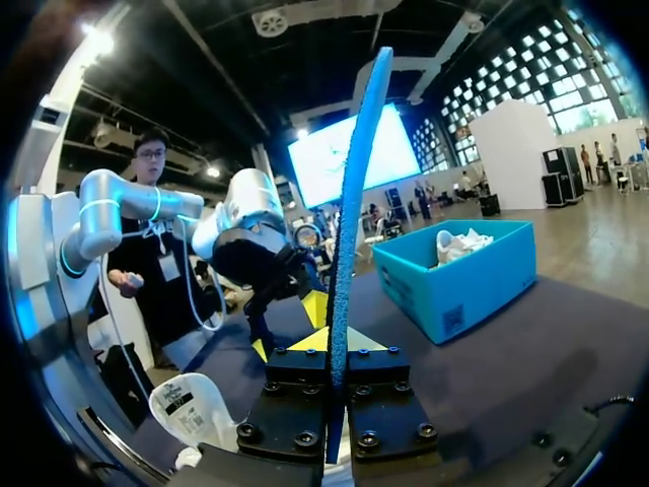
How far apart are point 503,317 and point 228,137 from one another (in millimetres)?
6567

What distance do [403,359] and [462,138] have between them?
7107 millimetres

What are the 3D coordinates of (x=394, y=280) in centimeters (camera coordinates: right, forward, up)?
(13.2, 48.5, -7.2)

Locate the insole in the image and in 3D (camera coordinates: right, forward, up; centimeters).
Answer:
(355, 203), at (0.6, 7.0, 1.5)

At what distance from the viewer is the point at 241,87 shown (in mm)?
3527

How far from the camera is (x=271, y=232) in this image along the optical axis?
30.6 cm

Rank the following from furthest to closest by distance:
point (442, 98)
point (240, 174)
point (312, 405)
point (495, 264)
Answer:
1. point (442, 98)
2. point (240, 174)
3. point (495, 264)
4. point (312, 405)

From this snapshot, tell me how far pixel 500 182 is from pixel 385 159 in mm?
4834

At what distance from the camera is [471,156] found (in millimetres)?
5039

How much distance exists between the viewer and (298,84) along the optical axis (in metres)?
4.05

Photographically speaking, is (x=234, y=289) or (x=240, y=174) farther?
(x=234, y=289)

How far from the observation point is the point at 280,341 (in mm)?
517

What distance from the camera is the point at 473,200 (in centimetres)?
536.0

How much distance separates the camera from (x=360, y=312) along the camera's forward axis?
550 millimetres

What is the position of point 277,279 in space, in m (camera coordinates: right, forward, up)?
(-0.080, 0.271, -0.039)

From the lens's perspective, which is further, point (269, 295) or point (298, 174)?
point (298, 174)

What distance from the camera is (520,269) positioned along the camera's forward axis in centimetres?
31.6

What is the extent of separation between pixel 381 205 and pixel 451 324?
584.6 centimetres
